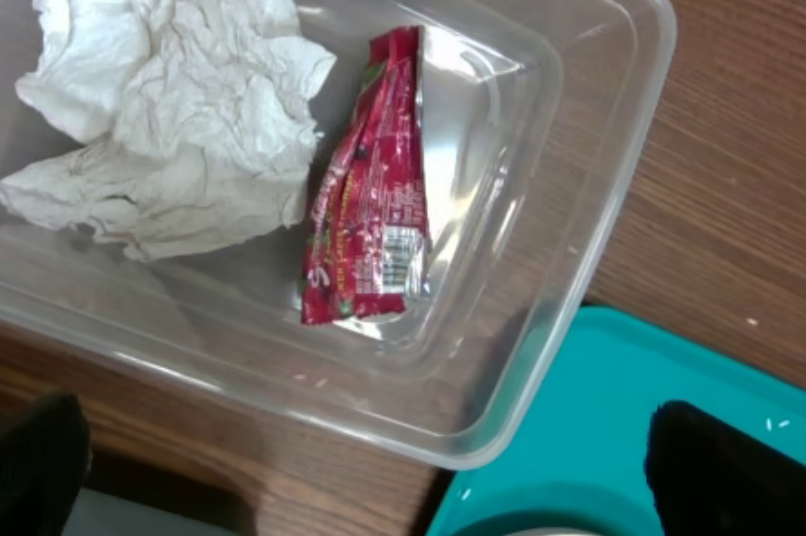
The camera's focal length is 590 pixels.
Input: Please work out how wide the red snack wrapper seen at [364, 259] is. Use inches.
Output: The span of the red snack wrapper seen at [364, 259] from edge to edge is 1.8 inches.
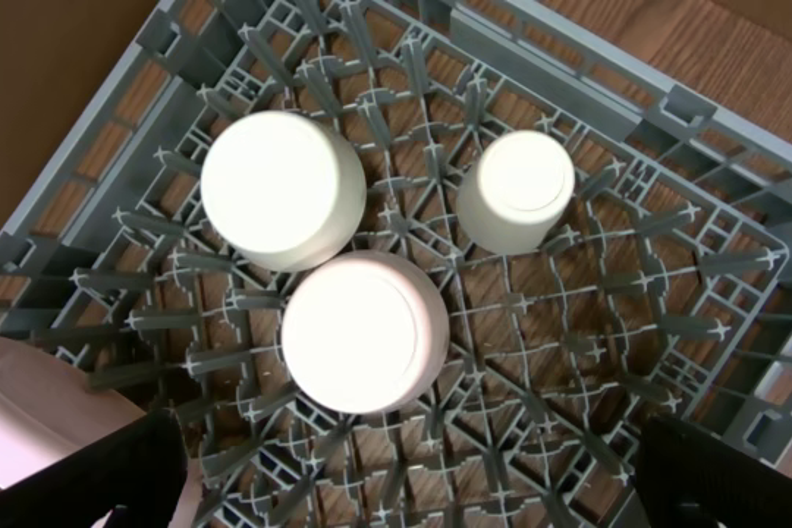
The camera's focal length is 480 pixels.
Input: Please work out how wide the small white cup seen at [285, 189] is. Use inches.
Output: The span of the small white cup seen at [285, 189] from edge to edge is 4.4 inches.
